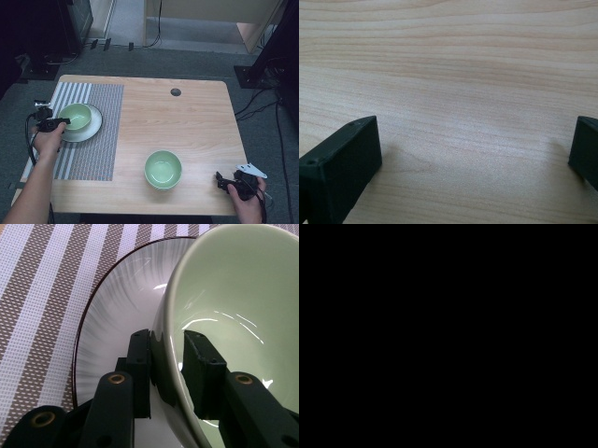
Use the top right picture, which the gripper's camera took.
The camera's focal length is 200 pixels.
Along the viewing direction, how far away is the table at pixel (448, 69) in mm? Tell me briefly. That's 124 mm.
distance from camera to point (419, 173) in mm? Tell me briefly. It's 97 mm away.
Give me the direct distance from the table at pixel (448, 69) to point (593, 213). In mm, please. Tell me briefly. About 103 mm, straight-line.
